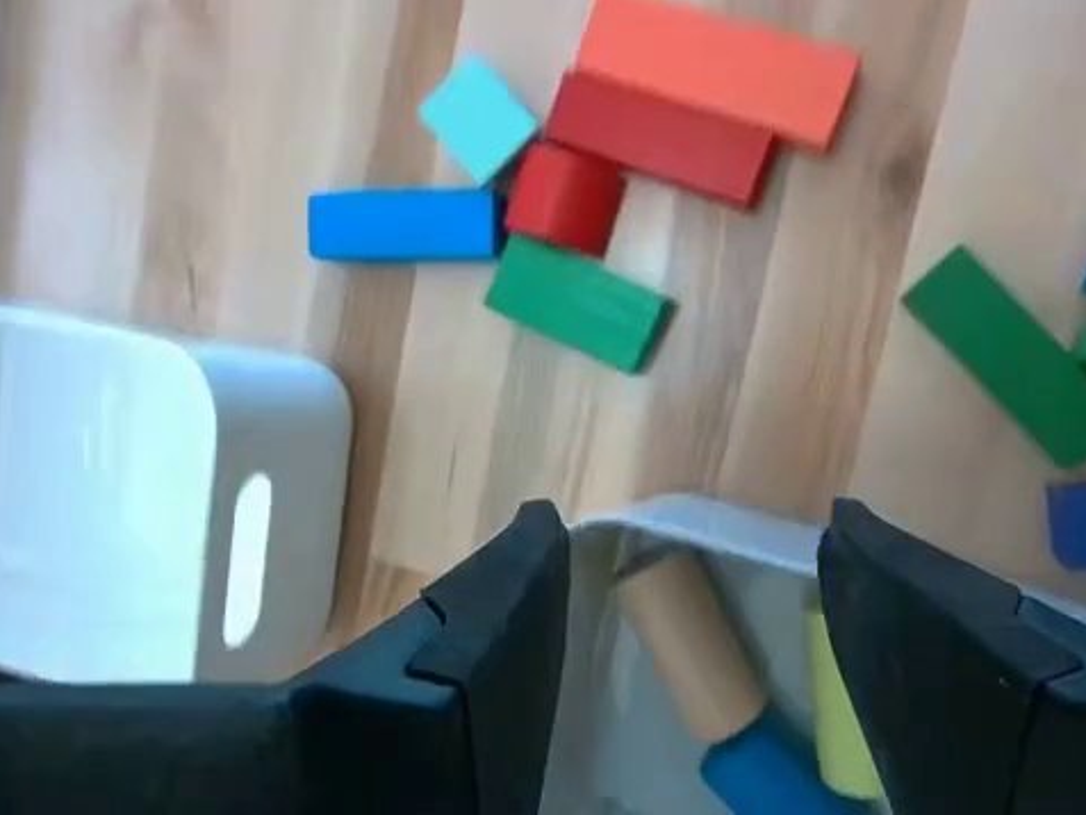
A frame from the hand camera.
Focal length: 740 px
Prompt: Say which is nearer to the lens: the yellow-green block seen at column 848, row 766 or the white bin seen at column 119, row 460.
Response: Should be the yellow-green block.

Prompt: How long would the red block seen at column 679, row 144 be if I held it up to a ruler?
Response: Around 2.9 inches, longest side.

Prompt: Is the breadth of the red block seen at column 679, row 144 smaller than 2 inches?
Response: Yes

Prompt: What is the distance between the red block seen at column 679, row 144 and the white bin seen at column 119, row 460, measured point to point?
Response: Roughly 10.7 inches.

